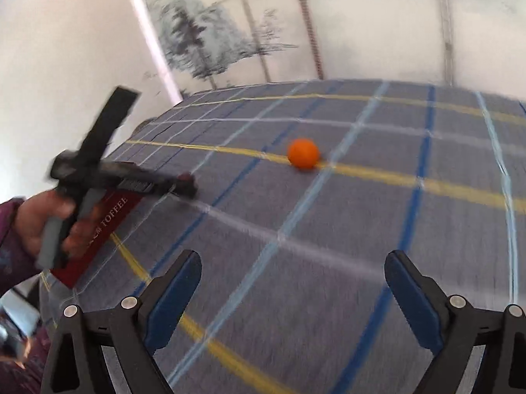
> Let me know whether the small orange near (304, 155) exceeds 20 mm in width.
Yes
> How far away from the viewer does the small orange near (304, 155) sit? [millimetres]
269 mm
